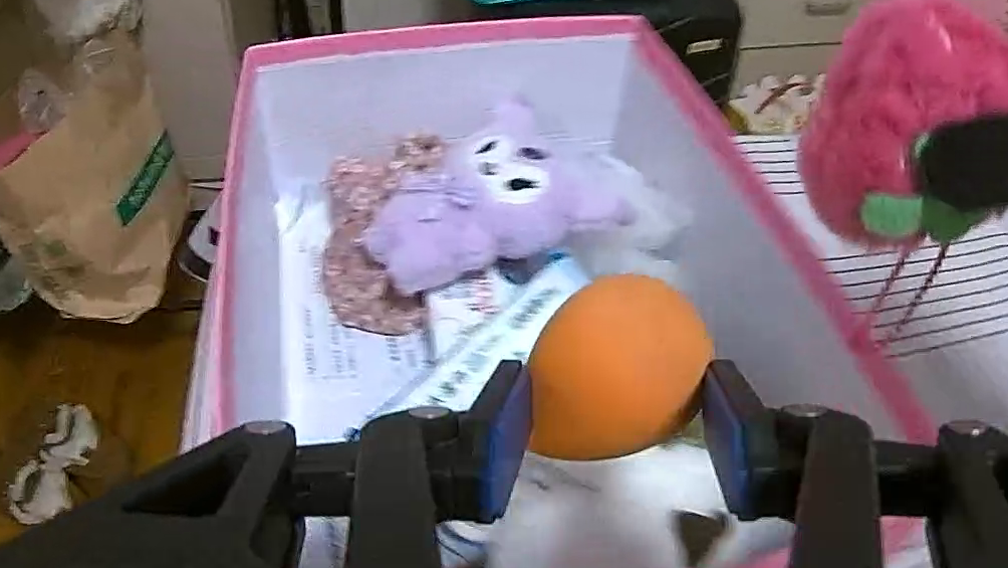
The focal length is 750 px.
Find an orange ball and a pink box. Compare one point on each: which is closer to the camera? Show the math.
Orange ball: at (619, 368), depth ≈ 14.6 cm
Pink box: at (788, 227), depth ≈ 27.7 cm
Comparison: 14.6 < 27.7
Closer to the camera: orange ball
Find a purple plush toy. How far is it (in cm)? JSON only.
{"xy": [492, 207], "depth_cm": 32.9}
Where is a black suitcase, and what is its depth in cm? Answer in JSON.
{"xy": [708, 26], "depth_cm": 99.4}
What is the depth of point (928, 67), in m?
0.140
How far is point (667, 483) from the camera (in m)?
0.229
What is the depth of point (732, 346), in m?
0.326
